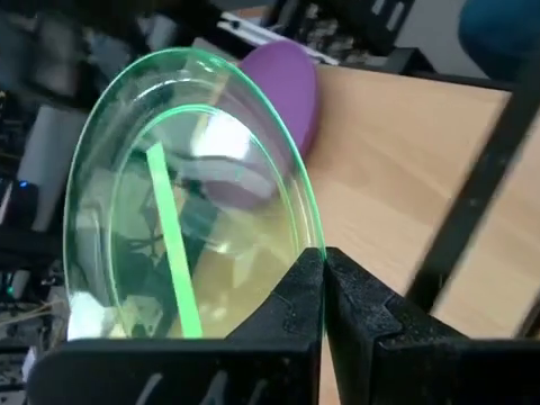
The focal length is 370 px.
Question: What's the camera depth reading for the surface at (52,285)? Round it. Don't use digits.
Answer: eighty-three centimetres

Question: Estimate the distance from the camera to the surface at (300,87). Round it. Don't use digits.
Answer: thirty-five centimetres

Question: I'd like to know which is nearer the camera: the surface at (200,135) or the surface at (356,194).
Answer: the surface at (200,135)

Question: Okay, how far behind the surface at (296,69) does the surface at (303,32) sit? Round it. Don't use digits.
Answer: sixteen centimetres

